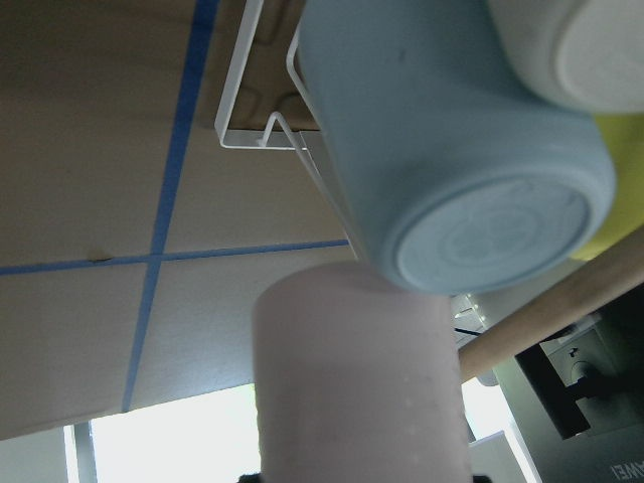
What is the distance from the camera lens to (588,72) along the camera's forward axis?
77mm

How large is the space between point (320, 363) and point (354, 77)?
68 millimetres

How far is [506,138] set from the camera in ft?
0.285

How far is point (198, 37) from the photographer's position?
217 mm

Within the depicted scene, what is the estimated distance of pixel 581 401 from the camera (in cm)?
65.3

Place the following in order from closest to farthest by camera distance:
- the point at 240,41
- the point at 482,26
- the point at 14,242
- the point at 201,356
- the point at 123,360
the point at 482,26, the point at 240,41, the point at 14,242, the point at 123,360, the point at 201,356

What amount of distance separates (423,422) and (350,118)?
0.244ft

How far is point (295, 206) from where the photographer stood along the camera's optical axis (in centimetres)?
36.3

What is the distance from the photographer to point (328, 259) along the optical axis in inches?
18.19

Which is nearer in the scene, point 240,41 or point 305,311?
point 305,311

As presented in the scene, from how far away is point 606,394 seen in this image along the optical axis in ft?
2.000

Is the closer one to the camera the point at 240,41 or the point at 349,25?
the point at 349,25

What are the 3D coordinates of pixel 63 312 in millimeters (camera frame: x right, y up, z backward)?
(-211, -59, -377)

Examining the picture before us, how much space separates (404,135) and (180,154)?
20.8 centimetres

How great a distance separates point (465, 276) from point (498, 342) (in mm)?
73

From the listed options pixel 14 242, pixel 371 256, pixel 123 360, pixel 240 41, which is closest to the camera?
pixel 371 256

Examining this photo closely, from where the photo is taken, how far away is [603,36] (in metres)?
0.070

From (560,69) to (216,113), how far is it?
0.692 ft

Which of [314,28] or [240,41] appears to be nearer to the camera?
[314,28]

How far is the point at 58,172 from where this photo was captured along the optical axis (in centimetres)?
25.6

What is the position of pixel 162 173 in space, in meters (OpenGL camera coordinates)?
(-0.098, 0.040, -0.284)

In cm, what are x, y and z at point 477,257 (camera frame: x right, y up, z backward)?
(3.8, -0.4, -11.4)

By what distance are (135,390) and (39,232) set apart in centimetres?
36.3
